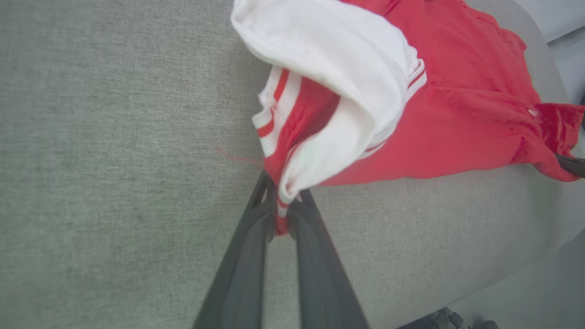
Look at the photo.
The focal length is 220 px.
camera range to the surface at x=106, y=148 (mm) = 116
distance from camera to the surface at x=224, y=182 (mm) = 137
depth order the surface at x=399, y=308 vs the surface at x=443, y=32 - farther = surface at x=443, y=32
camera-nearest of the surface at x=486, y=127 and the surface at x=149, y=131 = surface at x=149, y=131
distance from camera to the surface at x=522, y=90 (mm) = 248
